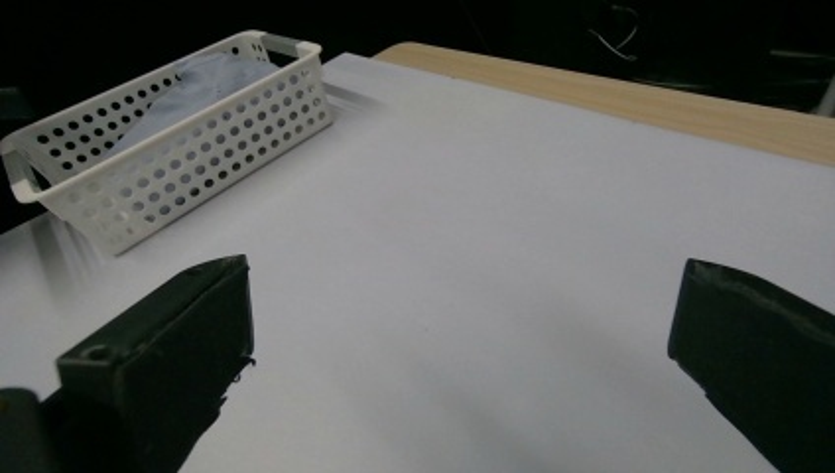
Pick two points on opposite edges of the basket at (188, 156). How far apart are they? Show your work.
Physical size ≈ 23.8 cm
Edges: (41, 203), (319, 81)
Apparent size = √((319 − 41)² + (203 − 81)²) = 304 px
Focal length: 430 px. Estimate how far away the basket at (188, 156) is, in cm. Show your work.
Distance from the camera = focal length × physical size / apparent size = 430 × 23.8 / 304 = 33.7 cm
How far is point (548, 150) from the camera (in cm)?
34.2
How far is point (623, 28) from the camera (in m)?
1.46
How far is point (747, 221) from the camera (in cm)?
25.2
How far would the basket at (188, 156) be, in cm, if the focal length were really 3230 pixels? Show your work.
Distance from the camera = focal length × physical size / apparent size = 3230 × 23.8 / 304 = 252.9 cm
